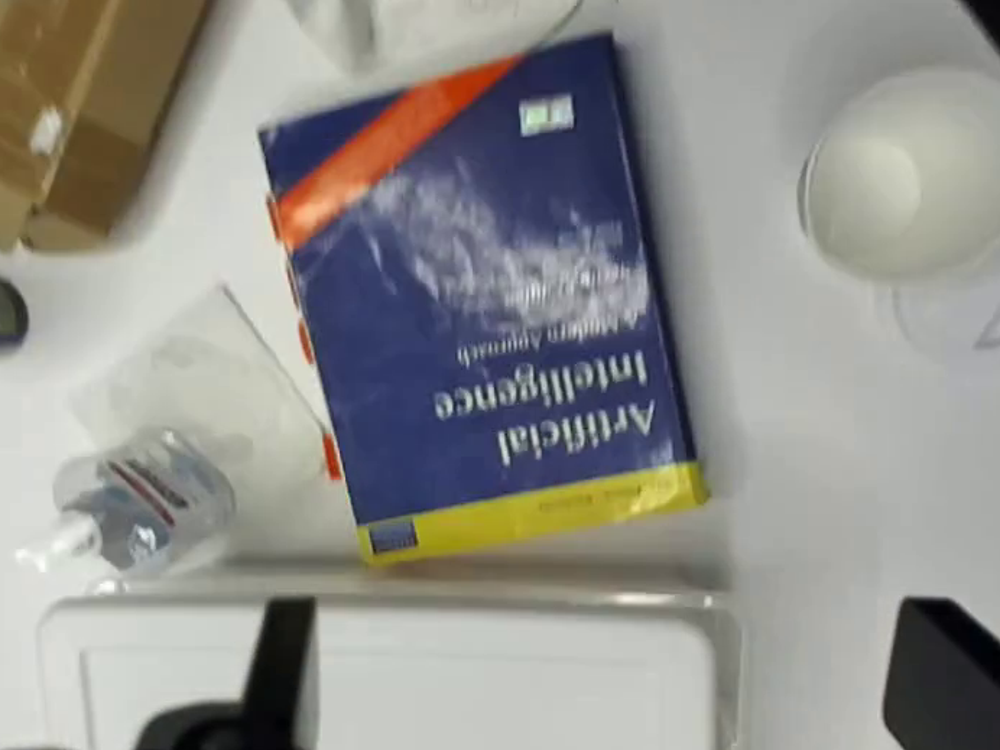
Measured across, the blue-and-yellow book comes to 178 mm.
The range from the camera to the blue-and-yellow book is 529 mm.
